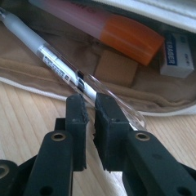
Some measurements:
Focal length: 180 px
- check: width of the tan block near (114, 68) < 6cm?
- yes
